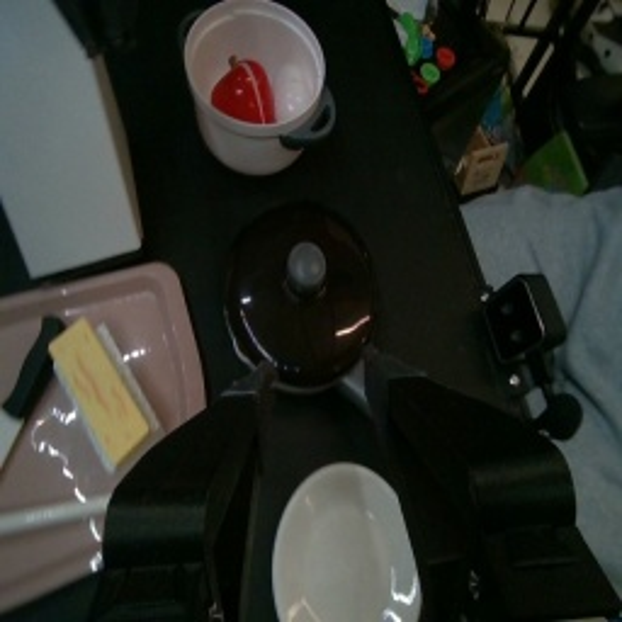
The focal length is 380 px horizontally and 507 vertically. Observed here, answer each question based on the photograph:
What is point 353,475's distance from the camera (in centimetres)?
28.2

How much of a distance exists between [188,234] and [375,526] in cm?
24.4

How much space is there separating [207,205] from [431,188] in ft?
0.77

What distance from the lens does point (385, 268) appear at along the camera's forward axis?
36.9 cm

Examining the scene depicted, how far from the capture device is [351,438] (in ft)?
1.02

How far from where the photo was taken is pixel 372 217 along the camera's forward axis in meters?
0.39

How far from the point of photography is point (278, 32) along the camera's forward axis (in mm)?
379

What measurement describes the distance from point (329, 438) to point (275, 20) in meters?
0.31

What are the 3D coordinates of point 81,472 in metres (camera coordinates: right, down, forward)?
(-0.166, 0.086, 0.272)

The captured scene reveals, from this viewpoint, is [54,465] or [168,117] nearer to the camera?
[54,465]

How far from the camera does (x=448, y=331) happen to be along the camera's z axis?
358mm

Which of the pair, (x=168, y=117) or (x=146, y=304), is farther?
(x=168, y=117)

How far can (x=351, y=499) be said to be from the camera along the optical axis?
0.28 metres

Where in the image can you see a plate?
[336,547]

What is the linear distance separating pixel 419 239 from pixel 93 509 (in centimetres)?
33.0

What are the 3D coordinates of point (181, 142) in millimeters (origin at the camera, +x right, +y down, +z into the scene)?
(-130, -128, 376)

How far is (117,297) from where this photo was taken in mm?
312
